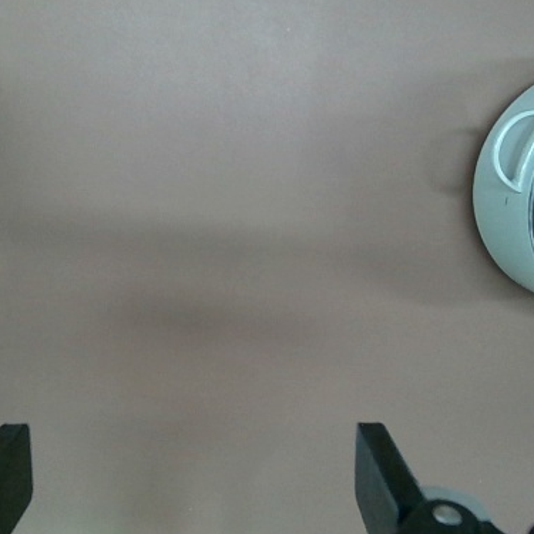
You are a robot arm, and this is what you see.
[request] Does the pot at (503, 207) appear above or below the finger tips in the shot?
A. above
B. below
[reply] A
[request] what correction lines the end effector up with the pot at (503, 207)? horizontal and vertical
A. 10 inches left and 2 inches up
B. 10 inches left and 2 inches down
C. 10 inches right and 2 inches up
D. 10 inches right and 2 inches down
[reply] C
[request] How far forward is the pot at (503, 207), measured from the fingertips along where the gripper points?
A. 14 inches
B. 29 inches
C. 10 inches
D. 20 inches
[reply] A
